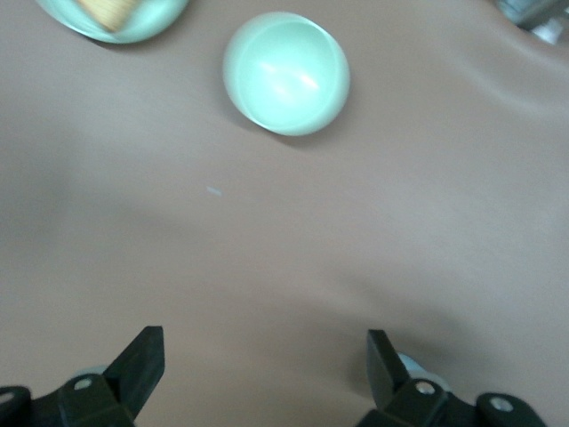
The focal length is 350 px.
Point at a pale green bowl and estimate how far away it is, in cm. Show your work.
Pixel: (285, 67)
Edge pixels: (254, 122), (318, 26)
Span in pixels = sqrt((318 - 254)**2 + (122 - 26)**2) = 115 px
Real span ~ 13.9 cm
Distance = focal length * real span / span in pixels = 350 * 13.9 / 115 = 42.3 cm
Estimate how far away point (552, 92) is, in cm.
46.9
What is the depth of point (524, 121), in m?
0.472
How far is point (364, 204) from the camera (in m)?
0.475
